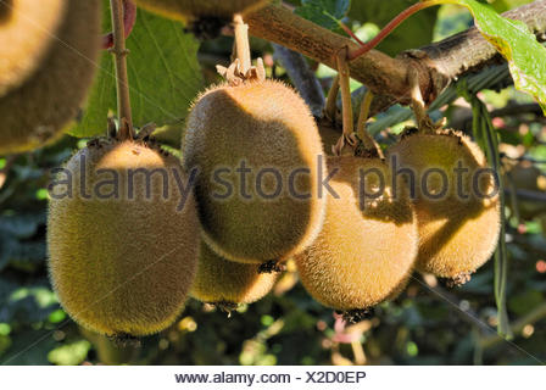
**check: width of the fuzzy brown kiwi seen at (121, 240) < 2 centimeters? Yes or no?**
no

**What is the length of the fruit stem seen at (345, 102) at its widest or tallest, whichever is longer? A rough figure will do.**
~4 centimeters

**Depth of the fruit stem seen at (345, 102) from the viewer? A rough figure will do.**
~38 centimeters

